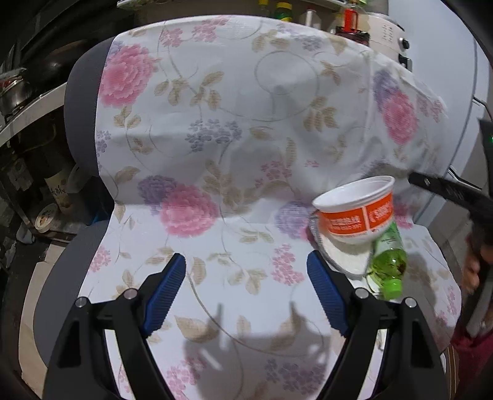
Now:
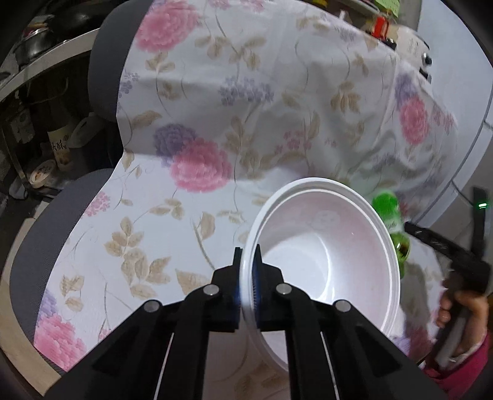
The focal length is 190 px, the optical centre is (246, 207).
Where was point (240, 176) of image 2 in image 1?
[227, 213]
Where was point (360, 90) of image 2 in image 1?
[335, 102]
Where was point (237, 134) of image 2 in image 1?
[214, 177]
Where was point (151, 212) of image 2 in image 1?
[147, 262]
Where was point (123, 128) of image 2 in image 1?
[108, 184]
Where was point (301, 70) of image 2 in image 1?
[265, 97]
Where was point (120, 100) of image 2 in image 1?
[99, 159]
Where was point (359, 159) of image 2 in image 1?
[346, 173]
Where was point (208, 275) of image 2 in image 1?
[203, 319]
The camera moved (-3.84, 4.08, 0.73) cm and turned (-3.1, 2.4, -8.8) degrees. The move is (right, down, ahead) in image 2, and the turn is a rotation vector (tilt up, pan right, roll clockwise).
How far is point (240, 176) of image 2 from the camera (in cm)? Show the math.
Same point in image 1: (227, 213)
Lens distortion: small
With the camera's turn undone = (227, 213) rotated by (3.1, -2.4, 8.8) degrees = (219, 199)
Parallax in y = 199 − 176 = 23 px
Pixels from centre = 199 − 207 = -8 px
Depth = (focal length × move down − pixels from centre × move ahead) / parallax = (190 × 4.08 − (-8) × 0.73) / 23 = (775.2 − (-5.84)) / 23 = 781.04 / 23 = 34.0 cm
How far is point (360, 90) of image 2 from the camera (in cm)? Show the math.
Same point in image 1: (335, 102)
Lens distortion: too large to triangulate
Depth ≈ 22.7 cm
